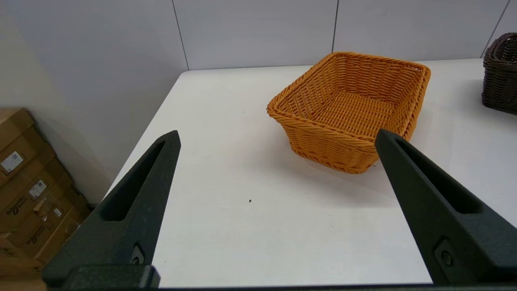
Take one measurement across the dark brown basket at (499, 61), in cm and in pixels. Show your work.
Physical size ≈ 15.1 cm
Edge pixels: (499, 37), (499, 110)
Size in the image = 110 - 37 = 73 px
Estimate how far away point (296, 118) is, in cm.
36.3
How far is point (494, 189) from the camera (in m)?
0.363
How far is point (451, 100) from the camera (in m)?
0.546
